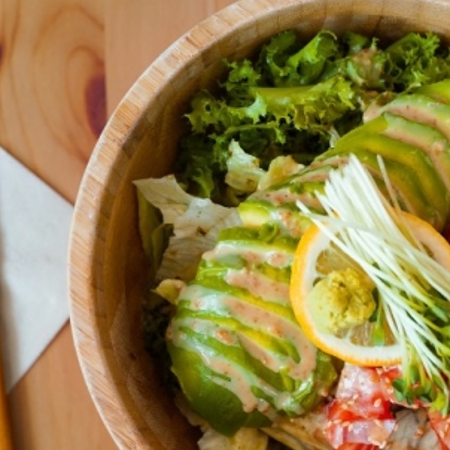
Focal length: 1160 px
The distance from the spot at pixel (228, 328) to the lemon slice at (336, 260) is 0.047 metres.
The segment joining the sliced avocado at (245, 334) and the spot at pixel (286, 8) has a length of 0.123 metres.
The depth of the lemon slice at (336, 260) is 0.424 metres.
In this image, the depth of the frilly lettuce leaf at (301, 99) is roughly 0.452 metres.
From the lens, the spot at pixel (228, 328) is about 0.429 metres away.
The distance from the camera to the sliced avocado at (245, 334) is 0.429 metres.
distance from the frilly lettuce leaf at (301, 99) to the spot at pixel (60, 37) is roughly 0.126 metres
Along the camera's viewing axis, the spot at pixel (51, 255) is 0.509 metres out.
